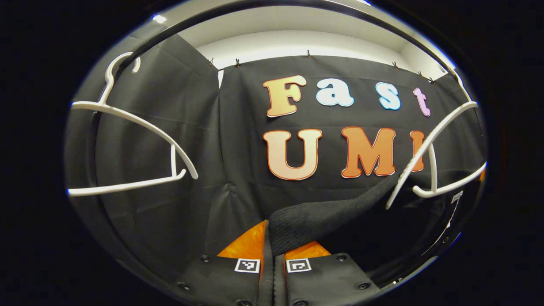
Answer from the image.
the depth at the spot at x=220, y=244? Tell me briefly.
56.0 cm or so.
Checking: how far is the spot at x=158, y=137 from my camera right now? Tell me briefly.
39.8 cm, roughly.
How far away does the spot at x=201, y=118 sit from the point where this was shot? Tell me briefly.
Depth: 65.6 cm.
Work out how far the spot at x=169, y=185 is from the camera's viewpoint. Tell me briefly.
Somewhere near 41.6 cm.
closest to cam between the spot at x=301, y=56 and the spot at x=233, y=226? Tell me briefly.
Closer: the spot at x=233, y=226
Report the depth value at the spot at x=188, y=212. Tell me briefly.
Depth: 46.9 cm.
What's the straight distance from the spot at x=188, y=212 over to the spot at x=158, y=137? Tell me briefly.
~36.0 cm
